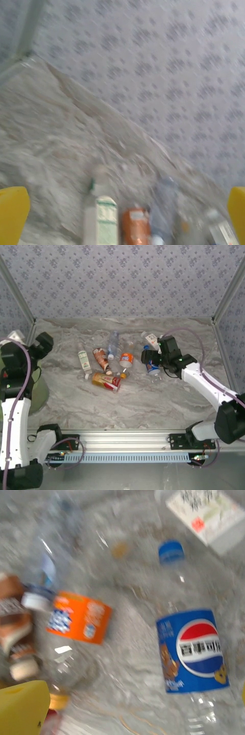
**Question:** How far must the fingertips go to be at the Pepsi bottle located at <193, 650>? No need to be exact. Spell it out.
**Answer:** Ten centimetres.

